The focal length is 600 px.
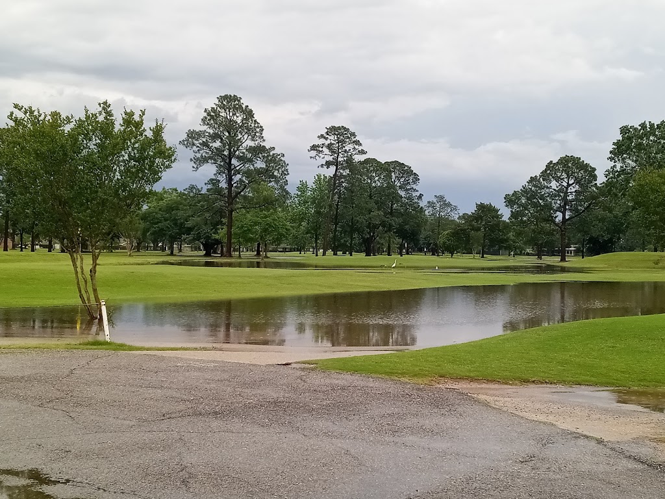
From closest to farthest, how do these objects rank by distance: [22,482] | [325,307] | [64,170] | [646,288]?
[22,482]
[64,170]
[325,307]
[646,288]

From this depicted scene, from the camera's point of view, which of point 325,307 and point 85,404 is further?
point 325,307

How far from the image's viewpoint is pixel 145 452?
686cm

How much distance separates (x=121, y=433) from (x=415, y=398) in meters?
4.69

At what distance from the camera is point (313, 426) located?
8.08 m

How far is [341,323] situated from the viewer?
24.2 metres

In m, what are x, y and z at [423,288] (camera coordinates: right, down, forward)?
(6.40, 2.73, 42.44)

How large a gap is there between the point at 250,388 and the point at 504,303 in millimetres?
24520

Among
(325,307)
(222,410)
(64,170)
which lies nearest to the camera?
(222,410)

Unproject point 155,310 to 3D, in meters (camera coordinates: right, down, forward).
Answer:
(-8.04, 2.76, 27.30)

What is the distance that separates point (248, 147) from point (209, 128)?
5314mm

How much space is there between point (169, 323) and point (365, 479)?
18.1 metres

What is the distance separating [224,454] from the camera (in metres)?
6.86

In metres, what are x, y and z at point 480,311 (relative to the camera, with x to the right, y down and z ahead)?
(7.15, 2.99, 28.97)

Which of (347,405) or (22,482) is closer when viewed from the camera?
(22,482)

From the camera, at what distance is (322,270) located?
52.9 meters

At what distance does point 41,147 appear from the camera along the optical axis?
19984 millimetres

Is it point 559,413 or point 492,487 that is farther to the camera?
point 559,413

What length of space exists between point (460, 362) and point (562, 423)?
5202 mm

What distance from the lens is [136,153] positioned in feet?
69.5

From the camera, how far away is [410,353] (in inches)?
626

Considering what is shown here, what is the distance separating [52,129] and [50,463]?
1633cm

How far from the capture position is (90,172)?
20734mm
